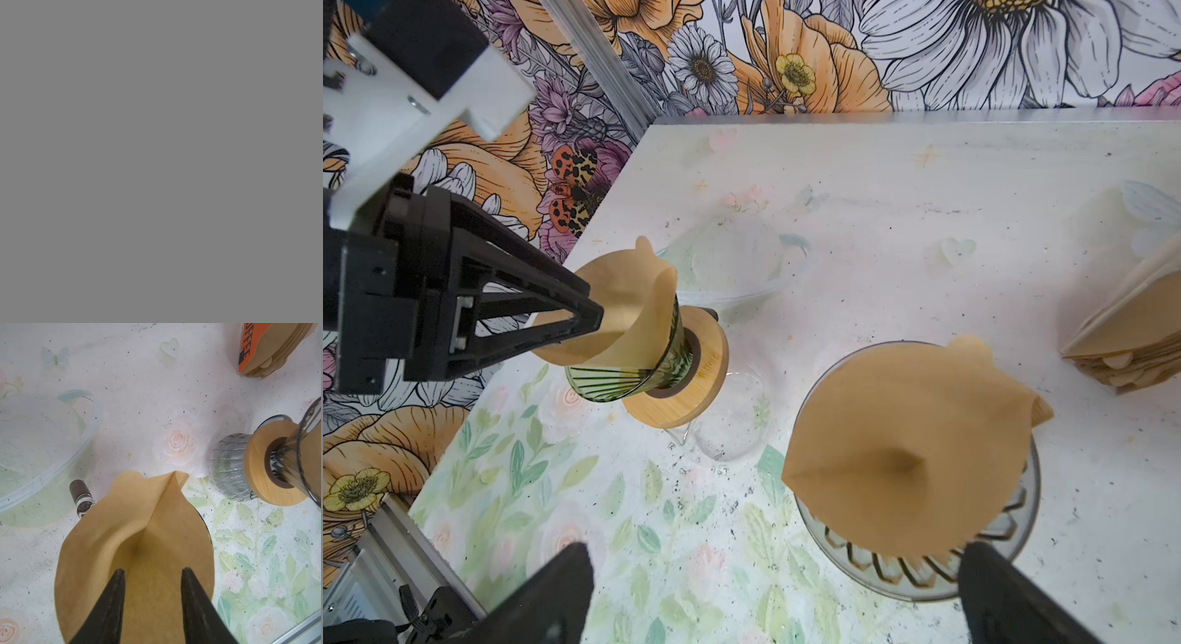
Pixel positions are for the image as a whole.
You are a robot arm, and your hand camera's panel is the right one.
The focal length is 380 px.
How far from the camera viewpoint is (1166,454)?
25.3cm

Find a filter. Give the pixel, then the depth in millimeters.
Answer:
(906, 451), 216 millimeters

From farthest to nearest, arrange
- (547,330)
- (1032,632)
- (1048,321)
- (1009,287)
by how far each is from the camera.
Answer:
(1009,287) → (1048,321) → (547,330) → (1032,632)

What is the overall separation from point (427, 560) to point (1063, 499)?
2.344ft

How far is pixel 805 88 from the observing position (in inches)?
22.95

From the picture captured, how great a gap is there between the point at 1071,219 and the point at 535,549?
661mm

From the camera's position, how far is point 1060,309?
1.066 ft

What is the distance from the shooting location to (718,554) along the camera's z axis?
13.90 inches

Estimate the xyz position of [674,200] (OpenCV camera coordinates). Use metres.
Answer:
(-0.121, -0.178, 0.625)

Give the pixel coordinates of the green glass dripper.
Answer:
(625,375)

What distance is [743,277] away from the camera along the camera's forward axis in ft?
1.62

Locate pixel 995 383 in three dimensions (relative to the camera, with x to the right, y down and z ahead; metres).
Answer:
(0.104, 0.025, 0.154)

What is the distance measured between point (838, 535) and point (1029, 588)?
10.1 cm

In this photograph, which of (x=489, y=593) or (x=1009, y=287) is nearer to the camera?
(x=1009, y=287)

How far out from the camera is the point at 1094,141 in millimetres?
382

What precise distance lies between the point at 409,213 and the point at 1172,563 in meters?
0.48

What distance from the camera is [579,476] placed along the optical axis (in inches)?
18.11

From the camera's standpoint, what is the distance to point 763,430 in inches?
15.36

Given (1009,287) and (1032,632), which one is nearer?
(1032,632)
